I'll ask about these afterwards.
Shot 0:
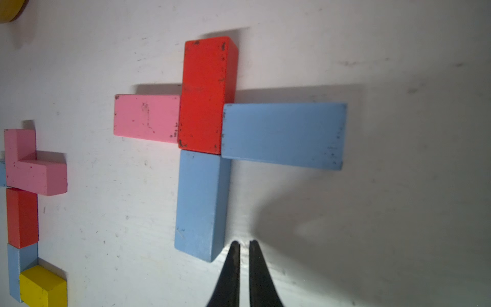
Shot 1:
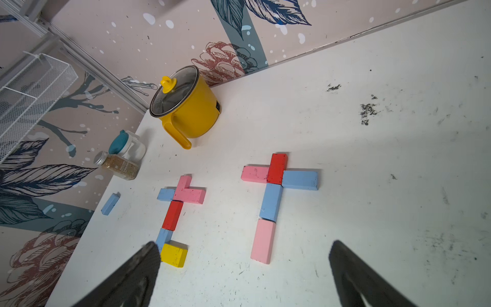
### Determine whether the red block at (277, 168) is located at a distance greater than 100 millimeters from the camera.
yes

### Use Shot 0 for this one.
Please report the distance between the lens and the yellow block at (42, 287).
Approximately 175 millimeters.

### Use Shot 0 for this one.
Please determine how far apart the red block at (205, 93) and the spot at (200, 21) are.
The distance is about 52 millimeters.

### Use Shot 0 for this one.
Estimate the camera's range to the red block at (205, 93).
About 99 millimeters from the camera.

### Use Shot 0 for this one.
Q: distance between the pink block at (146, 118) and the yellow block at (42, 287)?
It's about 213 millimeters.

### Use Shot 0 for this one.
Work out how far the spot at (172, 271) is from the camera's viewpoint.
131 millimeters.

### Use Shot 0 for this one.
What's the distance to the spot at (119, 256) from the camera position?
152 millimeters.

